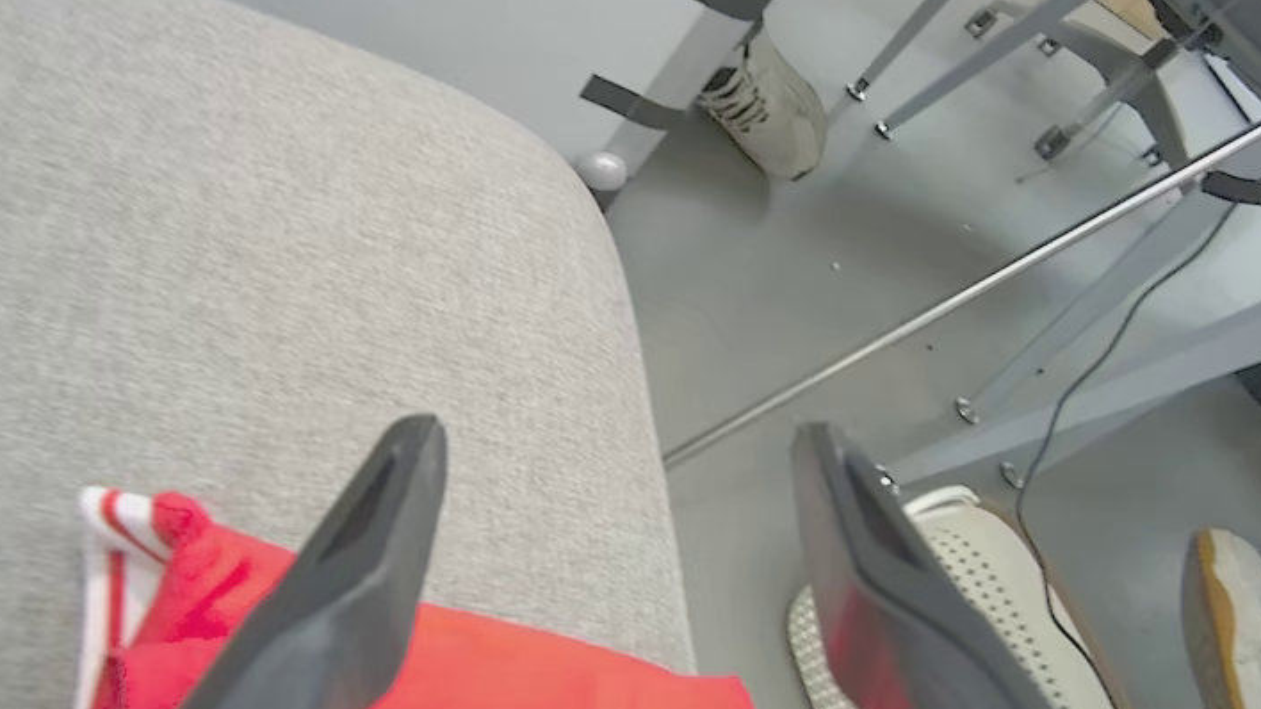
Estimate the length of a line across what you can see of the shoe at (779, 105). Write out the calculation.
True size ≈ 12.5 cm
Edges: (738, 144), (805, 82)
Size in pixels = sqrt((805 - 738)^2 + (144 - 82)^2) = 91 px
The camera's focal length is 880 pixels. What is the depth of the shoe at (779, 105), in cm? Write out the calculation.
Depth = focal length * true size / size in pixels = 880 * 12.5 / 91 = 120.9 cm
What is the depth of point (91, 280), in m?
0.238
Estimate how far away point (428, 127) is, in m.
0.360
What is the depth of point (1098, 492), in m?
1.188
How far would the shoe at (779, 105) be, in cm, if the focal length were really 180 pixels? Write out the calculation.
Depth = focal length * true size / size in pixels = 180 * 12.5 / 91 = 24.7 cm
